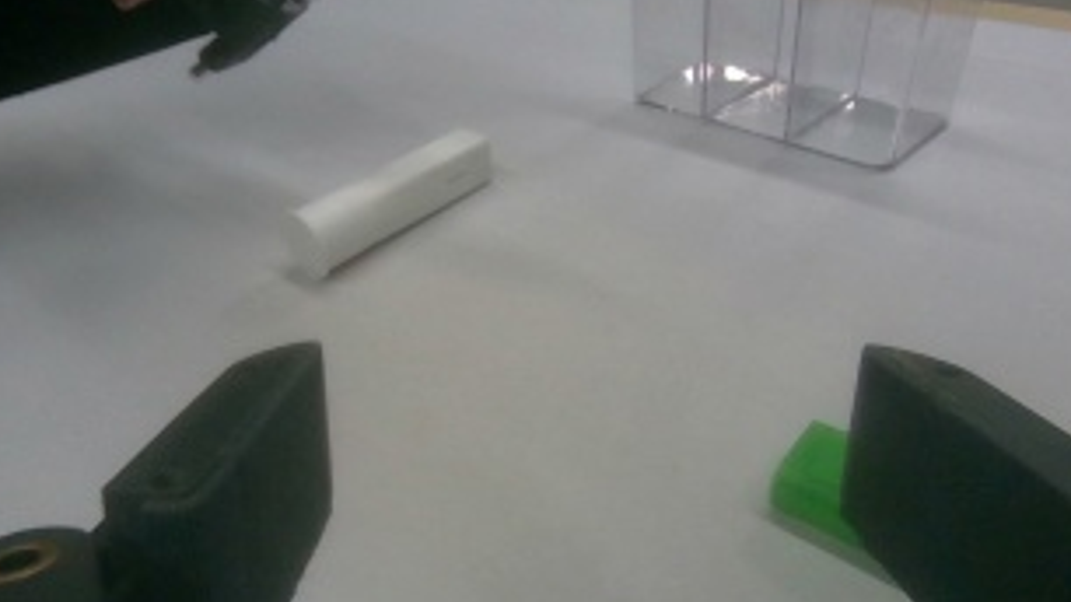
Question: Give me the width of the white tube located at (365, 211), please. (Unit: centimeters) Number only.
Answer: 2.2

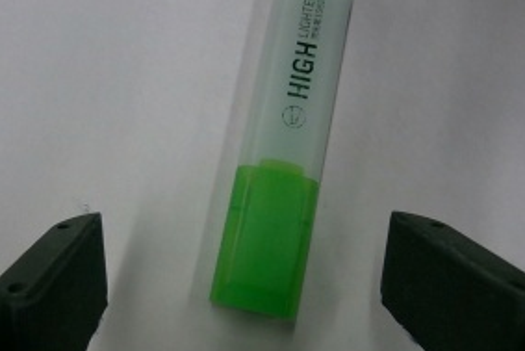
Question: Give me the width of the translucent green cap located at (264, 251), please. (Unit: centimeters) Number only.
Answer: 2.3

